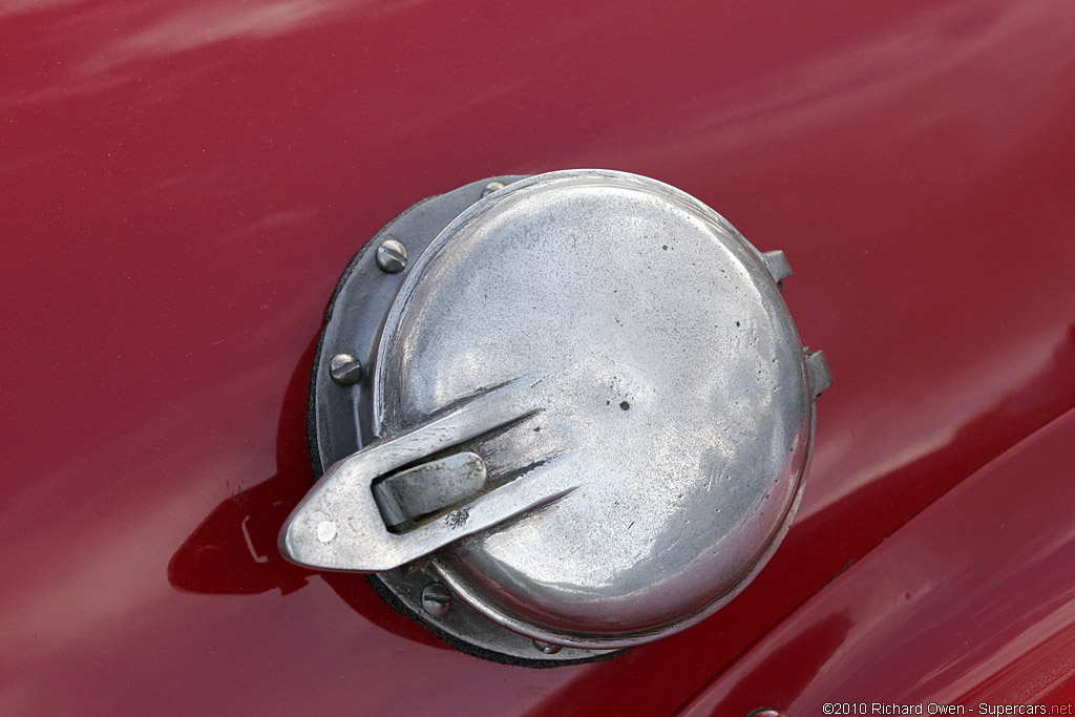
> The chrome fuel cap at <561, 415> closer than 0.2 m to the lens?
No
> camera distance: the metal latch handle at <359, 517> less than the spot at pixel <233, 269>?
Yes
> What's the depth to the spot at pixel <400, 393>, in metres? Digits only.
0.273
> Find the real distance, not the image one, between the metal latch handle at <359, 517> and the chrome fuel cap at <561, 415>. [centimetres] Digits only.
5.2
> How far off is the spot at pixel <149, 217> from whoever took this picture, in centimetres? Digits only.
29.7
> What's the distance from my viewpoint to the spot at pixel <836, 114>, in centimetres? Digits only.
35.4
